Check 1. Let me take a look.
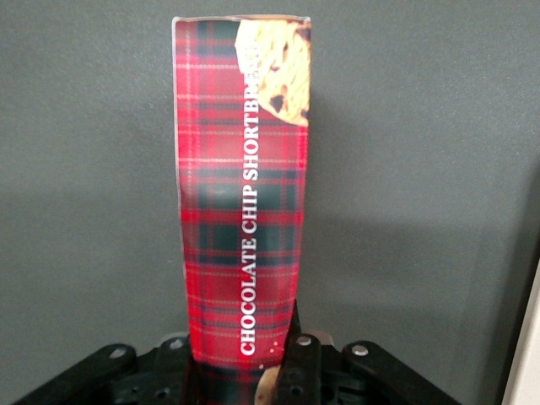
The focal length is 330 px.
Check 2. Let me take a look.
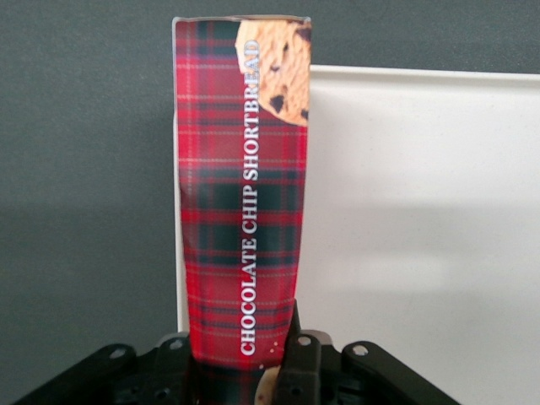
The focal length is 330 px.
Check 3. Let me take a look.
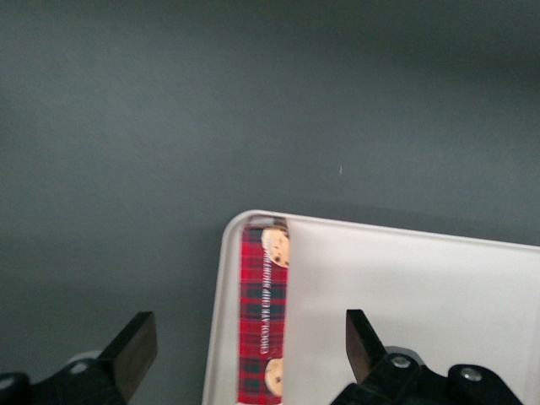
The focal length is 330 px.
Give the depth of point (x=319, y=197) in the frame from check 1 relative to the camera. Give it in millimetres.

182 millimetres

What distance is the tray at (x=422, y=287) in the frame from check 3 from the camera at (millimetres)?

315 millimetres

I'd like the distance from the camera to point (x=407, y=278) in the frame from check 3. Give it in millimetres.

314 millimetres

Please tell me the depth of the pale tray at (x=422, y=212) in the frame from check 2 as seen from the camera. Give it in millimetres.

203 millimetres

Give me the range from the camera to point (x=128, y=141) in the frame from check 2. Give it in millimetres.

190 millimetres

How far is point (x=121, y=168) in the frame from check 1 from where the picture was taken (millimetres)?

173 millimetres

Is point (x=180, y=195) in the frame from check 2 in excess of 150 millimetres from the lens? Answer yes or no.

no

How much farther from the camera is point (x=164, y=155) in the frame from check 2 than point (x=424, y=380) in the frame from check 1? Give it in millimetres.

101 millimetres

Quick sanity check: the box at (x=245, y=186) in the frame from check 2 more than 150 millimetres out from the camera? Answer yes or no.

no

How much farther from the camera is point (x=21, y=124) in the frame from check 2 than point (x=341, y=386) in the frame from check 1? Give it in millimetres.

84 millimetres

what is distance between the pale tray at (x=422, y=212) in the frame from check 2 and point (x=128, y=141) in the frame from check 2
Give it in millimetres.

182 millimetres

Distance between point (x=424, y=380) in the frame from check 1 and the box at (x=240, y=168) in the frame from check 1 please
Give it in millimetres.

79 millimetres

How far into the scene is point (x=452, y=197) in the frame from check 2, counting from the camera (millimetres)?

202 millimetres

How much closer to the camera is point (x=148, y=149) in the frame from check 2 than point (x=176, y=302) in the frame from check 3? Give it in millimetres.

124 millimetres

